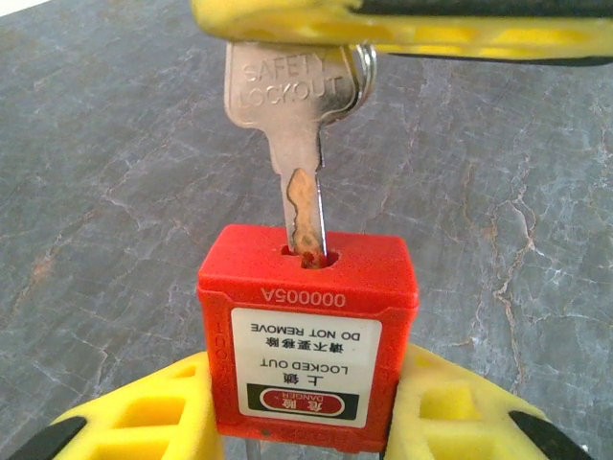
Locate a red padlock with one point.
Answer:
(306,326)

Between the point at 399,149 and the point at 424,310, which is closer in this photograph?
the point at 424,310

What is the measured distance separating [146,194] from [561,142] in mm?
327

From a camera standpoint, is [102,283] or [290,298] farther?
[102,283]

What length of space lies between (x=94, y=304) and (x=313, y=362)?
19.1cm

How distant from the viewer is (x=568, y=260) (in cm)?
23.7

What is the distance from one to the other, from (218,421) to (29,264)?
23.0cm

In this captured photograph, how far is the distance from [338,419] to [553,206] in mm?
259

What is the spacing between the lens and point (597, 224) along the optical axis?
254mm

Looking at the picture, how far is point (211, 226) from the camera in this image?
24.9 centimetres

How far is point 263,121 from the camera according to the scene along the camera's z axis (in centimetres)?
6.5

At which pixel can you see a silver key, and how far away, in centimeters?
(292, 105), 6.3 centimeters

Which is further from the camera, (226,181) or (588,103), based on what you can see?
(588,103)

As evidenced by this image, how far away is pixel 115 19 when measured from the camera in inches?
16.28

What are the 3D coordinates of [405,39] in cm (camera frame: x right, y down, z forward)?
(1.3, -2.4, 4.7)

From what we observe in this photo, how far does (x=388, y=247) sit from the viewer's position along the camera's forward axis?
0.246 feet

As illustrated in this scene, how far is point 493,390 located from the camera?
0.068 m

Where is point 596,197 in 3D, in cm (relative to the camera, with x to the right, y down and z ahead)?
(21.2, -2.4, 26.9)

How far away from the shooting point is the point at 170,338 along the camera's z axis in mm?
205
